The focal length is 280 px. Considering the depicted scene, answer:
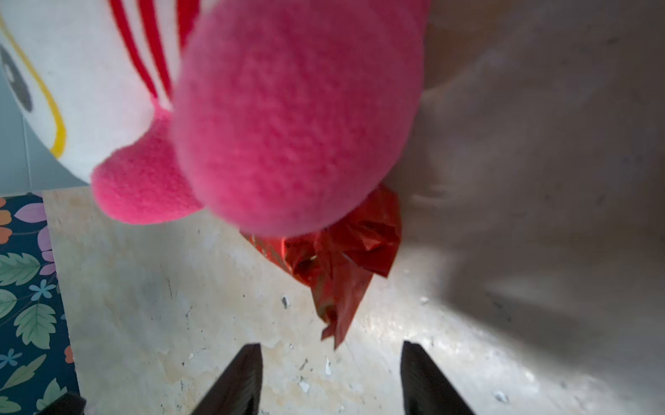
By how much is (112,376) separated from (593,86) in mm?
466

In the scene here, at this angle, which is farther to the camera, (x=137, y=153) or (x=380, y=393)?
(x=380, y=393)

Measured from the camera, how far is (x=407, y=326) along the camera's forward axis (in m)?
0.120

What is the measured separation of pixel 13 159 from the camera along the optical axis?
0.581 ft

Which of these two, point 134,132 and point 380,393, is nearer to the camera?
point 134,132

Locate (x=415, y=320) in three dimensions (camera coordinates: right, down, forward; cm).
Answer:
(3.3, 4.3, 11.8)

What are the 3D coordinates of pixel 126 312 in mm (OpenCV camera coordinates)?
(-207, 98, 271)

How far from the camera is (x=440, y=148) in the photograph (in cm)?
10.3

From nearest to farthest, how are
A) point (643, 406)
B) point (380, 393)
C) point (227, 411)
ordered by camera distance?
point (227, 411) → point (643, 406) → point (380, 393)

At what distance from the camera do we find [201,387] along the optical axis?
0.214 metres

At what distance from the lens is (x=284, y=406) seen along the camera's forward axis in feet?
0.551

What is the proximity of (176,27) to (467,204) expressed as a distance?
98 mm

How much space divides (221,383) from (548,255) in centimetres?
10.3

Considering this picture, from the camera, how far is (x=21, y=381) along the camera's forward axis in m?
0.457

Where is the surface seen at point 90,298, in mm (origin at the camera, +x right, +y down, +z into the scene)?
(-293, 103, 325)

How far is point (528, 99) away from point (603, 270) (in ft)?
0.168

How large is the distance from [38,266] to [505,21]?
0.688m

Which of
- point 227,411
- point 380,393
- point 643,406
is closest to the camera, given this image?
point 227,411

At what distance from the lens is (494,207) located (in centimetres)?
9.8

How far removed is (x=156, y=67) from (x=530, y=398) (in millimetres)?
149

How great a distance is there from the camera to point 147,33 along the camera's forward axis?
6.1 cm

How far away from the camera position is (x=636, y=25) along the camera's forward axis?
7.5cm
